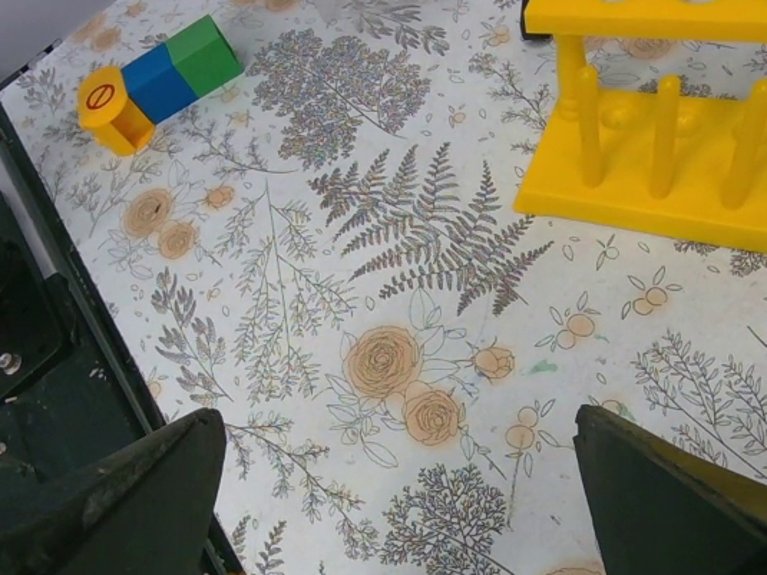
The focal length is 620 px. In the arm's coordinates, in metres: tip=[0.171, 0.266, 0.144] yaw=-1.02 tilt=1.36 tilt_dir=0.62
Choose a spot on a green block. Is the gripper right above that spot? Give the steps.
Green block: at (204, 58)
Spot straight below the gripper: (499, 526)
Offset right in the image ≈ -0.177 m
Offset up in the image ≈ 0.323 m
Image right, in the arm's axes = (cos(yaw), sin(yaw)) = (cos(-1.02), sin(-1.02)) = (0.523, -0.852)
Image up, in the arm's axes = (-sin(yaw), cos(yaw)) = (0.852, 0.523)
Move = offset right × image right + offset up × image up = -0.177 × (0.523, -0.852) + 0.323 × (0.852, 0.523) = (0.183, 0.320) m
New position = tip + move = (0.171, 0.266) + (0.183, 0.320) = (0.354, 0.586) m
Distance to move = √(0.183² + 0.320²) = 0.369 m
Lined up (within 0.02 m)? 0.369 ≥ 0.02, so no
